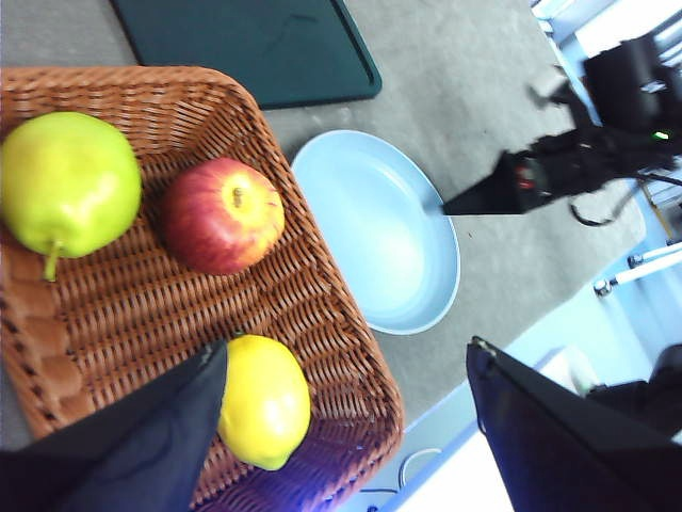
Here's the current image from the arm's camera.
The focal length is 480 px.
Question: For someone facing the lens head-on, which arm, right or left, would have to reach across their body to touch the apple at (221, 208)?
Answer: Left

Question: If this image were rotated a full 360 degrees, on which side of the apple would the yellow-green fruit at (71, 181) be, right or left?
Answer: Left

